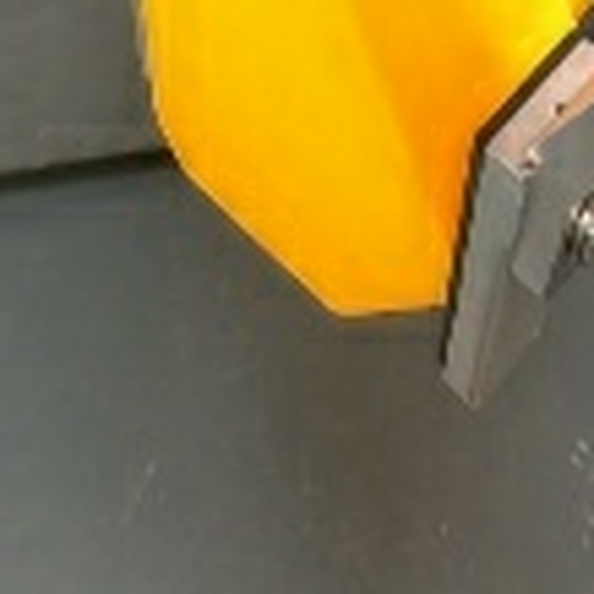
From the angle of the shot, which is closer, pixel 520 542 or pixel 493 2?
pixel 493 2

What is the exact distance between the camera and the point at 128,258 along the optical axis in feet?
0.89

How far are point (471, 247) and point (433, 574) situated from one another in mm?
120

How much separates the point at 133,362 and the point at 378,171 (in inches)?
5.57

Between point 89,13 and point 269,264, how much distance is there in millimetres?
84

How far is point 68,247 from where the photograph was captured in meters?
0.27

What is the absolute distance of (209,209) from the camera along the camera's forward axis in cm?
28.5

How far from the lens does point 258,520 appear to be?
9.04 inches

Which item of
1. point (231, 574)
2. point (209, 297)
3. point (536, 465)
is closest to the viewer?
point (231, 574)

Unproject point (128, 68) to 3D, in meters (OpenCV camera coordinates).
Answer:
(-0.056, -0.056, 0.281)

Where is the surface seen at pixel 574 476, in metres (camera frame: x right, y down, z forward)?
(0.079, 0.038, 0.241)

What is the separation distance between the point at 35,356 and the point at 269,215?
0.13 metres

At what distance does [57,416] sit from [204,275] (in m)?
0.06

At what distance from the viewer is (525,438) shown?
9.70 inches

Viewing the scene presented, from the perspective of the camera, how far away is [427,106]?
123 millimetres

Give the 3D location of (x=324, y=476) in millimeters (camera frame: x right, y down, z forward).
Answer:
(8, 38, 237)

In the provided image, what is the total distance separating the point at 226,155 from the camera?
0.14 metres

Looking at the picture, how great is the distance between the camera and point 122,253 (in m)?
0.27

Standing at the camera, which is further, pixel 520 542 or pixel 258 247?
pixel 258 247

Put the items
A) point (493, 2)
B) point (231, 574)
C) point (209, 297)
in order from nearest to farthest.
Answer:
point (493, 2), point (231, 574), point (209, 297)

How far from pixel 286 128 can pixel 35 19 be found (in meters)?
0.17

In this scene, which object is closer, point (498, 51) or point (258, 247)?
point (498, 51)

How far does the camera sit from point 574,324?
26.8 cm
